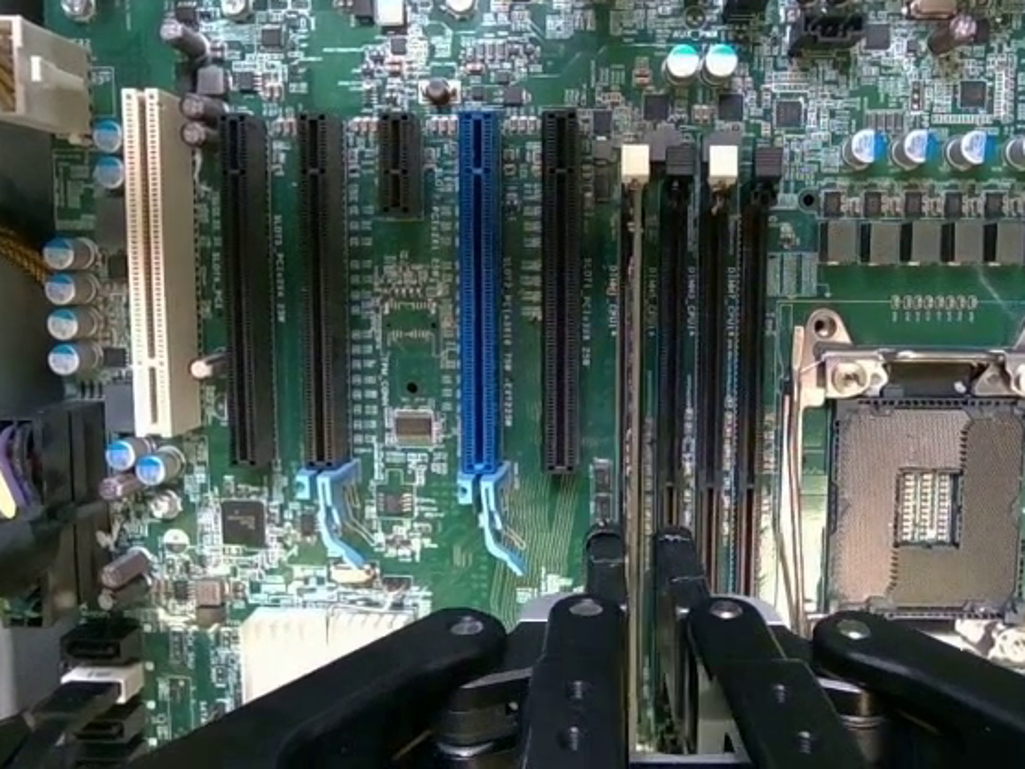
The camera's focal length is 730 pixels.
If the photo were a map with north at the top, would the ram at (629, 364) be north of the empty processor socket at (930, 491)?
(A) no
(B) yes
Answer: B
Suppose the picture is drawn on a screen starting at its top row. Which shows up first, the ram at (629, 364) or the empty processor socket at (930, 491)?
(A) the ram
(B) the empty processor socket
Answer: A
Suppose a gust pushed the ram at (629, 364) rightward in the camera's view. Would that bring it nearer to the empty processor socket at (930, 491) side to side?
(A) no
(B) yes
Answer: B
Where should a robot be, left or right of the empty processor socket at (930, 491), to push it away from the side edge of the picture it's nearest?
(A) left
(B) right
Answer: B
